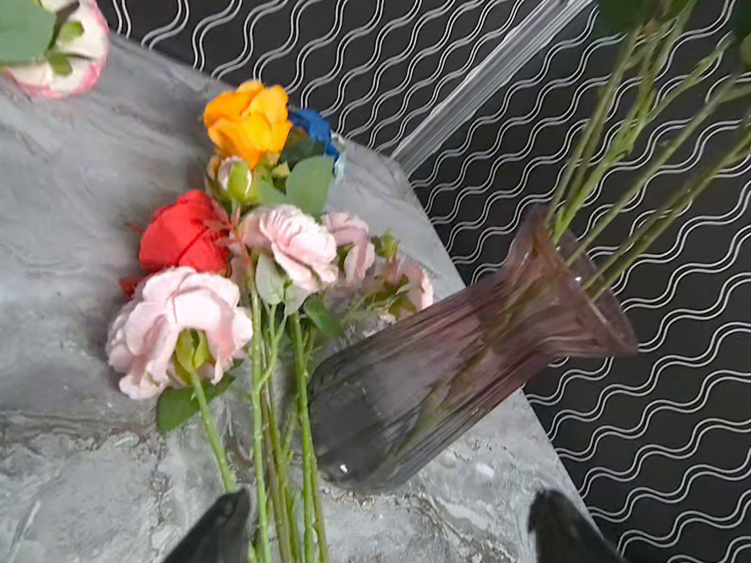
(1) In a left-right flipped copy of this picture, which side would the ribbed smoky-pink vase be on relative to the red bloom at pixel (x=185, y=231), left or right?
Solution: left
(2) Which word wrongly describes where the ribbed smoky-pink vase is relative to the pale pink bloom at pixel (x=276, y=228), right or left?
Solution: left
